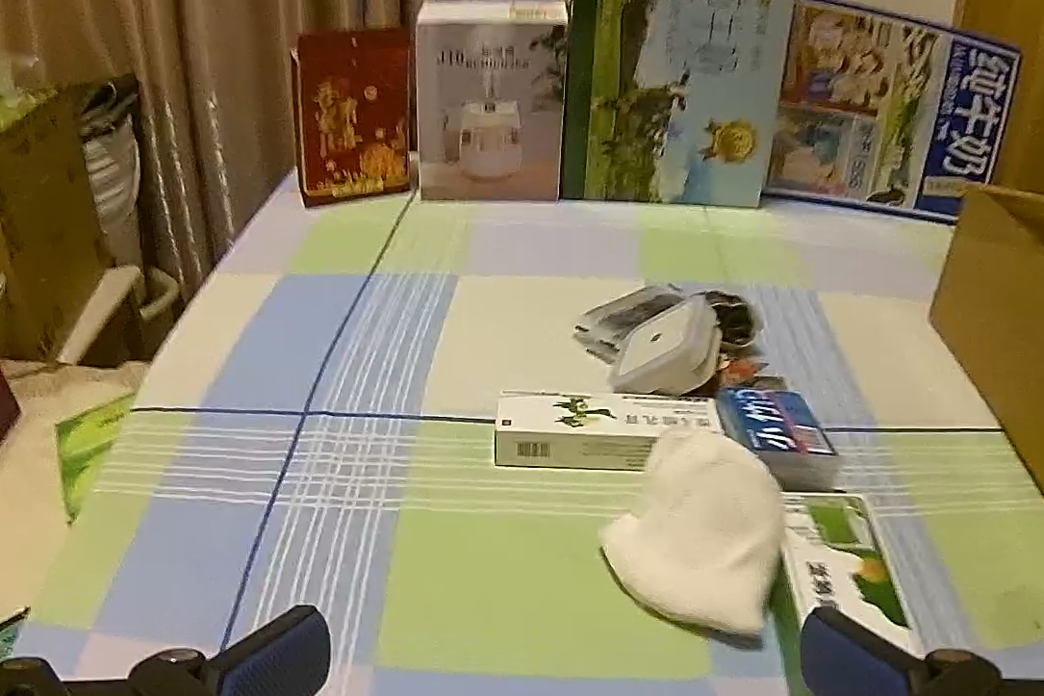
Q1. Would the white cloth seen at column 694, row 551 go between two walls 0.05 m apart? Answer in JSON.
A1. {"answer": false}

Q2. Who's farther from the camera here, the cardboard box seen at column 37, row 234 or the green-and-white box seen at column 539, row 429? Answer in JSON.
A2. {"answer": "cardboard box"}

